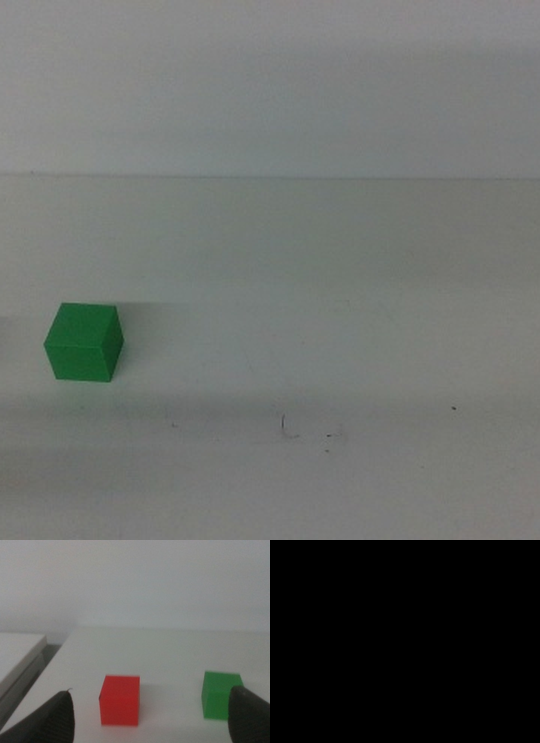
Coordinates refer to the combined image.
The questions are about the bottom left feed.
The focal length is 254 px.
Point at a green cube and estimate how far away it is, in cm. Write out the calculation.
Location: (221, 695)
Edge pixels: (219, 719), (223, 672)
Size in pixels = √((223 − 219)² + (719 − 672)²) = 47 px
Real size ≈ 7.1 cm
Distance = focal length × real size ÷ size in pixels = 254 × 7.1 ÷ 47 = 38.4 cm
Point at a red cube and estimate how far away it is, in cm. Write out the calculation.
Location: (119, 701)
Edge pixels: (118, 725), (119, 675)
Size in pixels = √((119 − 118)² + (725 − 675)²) = 50 px
Real size ≈ 7.1 cm
Distance = focal length × real size ÷ size in pixels = 254 × 7.1 ÷ 50 = 36.1 cm
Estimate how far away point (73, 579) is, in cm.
62.3
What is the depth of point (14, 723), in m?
0.38
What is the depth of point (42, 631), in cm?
69.3
